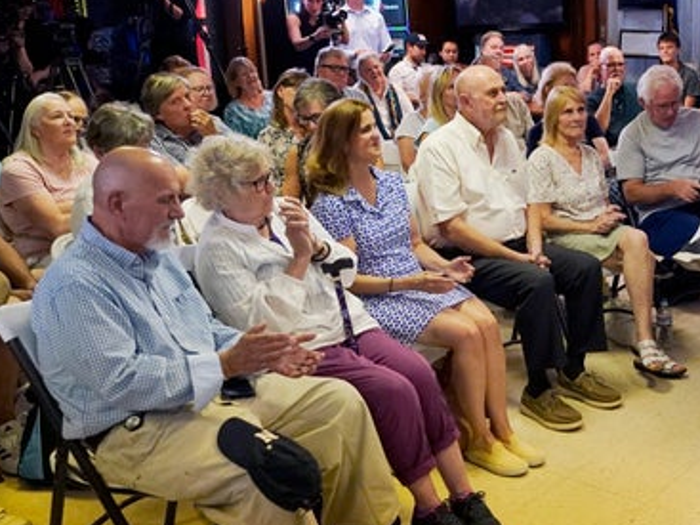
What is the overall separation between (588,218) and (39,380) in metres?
2.40

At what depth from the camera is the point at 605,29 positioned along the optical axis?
10.00m

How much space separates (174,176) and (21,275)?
1389 millimetres

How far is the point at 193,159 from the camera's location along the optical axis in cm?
245

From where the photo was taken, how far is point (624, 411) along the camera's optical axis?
331 cm

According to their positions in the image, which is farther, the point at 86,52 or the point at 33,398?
the point at 86,52

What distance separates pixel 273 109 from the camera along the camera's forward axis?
4.33 metres

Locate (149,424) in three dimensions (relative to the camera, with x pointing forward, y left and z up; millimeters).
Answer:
(2014, 431, -350)

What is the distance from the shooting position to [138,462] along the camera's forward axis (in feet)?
6.59

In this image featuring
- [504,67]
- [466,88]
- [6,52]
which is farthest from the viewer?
[504,67]

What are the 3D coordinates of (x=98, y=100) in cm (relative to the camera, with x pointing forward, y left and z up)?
(632, 168, 108)

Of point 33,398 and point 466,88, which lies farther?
point 466,88

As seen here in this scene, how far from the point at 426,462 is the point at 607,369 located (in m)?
1.54

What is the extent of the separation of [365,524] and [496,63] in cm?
476

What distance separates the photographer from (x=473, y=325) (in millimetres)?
2848

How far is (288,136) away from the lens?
410 cm

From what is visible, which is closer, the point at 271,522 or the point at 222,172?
the point at 271,522

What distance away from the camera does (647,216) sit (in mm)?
4020

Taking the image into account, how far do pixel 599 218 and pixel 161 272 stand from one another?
214 centimetres

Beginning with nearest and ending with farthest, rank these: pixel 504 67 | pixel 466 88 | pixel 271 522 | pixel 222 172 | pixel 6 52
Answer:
pixel 271 522 → pixel 222 172 → pixel 466 88 → pixel 6 52 → pixel 504 67

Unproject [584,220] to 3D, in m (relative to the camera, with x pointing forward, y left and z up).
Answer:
(3.74, -0.95, 0.17)

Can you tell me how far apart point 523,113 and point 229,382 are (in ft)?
10.1

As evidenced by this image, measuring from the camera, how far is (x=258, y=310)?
8.01ft
